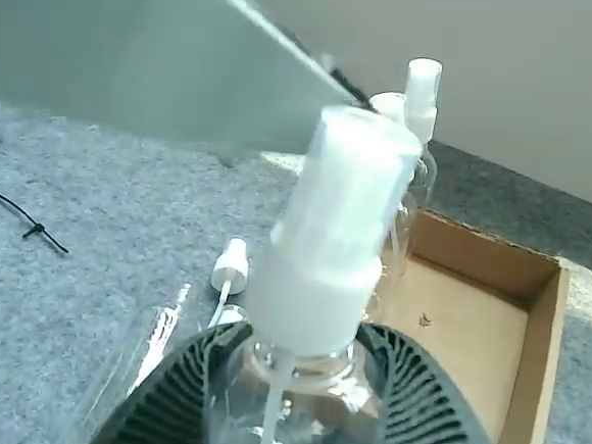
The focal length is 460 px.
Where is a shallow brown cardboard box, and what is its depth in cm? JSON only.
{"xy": [489, 295], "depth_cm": 32.5}
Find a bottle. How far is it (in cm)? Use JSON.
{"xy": [296, 391], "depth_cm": 10.2}
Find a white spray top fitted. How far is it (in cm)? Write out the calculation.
Location: (318, 268)
Endpoints: (285, 213), (379, 252)
Size in pixels = √((379 - 285)² + (252 - 213)²) = 102 px
True size ≈ 2.1 cm
Depth = focal length · true size / size in pixels = 460 · 2.1 / 102 = 9.5 cm
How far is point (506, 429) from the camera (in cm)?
24.8
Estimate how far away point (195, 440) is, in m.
0.082
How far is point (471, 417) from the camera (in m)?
0.083
